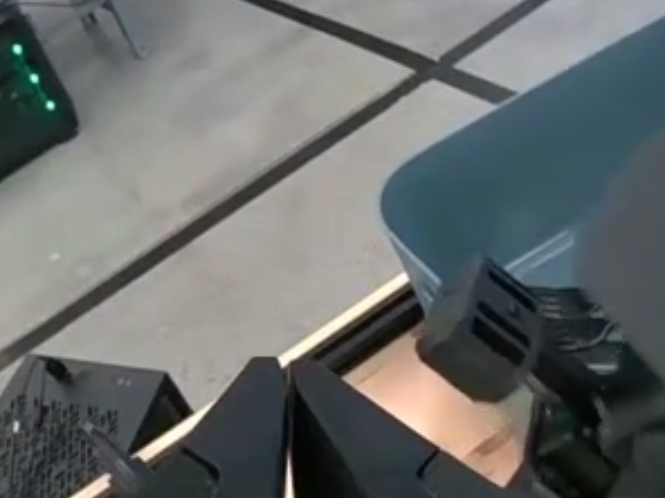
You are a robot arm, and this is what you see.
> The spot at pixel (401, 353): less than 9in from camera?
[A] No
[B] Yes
A
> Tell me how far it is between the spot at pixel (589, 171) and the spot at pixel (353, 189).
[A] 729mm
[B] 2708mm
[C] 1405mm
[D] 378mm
C
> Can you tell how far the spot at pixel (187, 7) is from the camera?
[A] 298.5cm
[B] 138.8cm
A
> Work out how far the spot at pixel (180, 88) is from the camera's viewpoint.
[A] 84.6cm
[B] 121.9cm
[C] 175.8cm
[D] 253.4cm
D
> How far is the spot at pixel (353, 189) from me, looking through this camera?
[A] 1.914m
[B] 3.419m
A
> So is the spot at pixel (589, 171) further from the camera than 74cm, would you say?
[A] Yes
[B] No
B
